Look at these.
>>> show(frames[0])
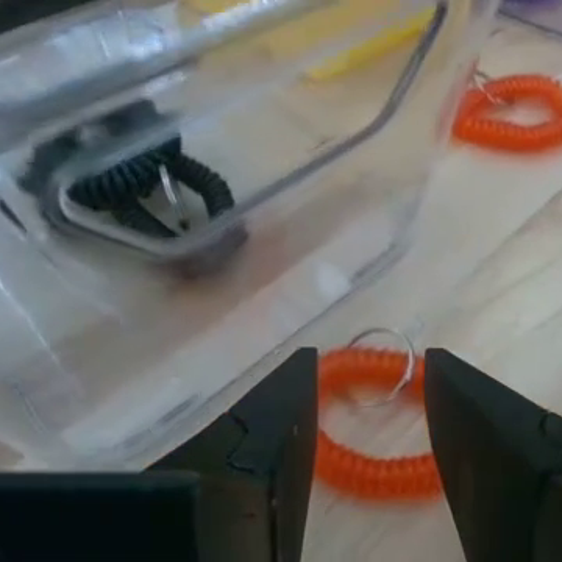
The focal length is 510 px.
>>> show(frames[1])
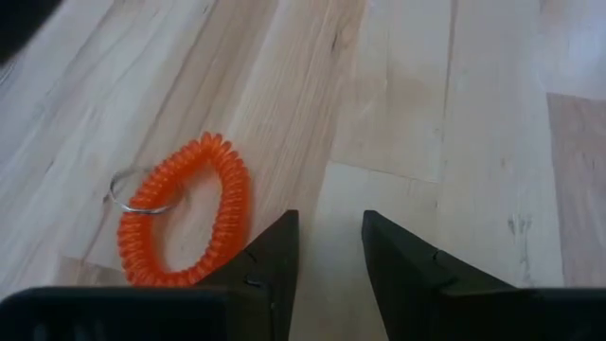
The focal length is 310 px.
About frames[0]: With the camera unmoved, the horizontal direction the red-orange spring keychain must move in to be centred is left.
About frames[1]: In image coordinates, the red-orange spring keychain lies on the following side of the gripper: left.
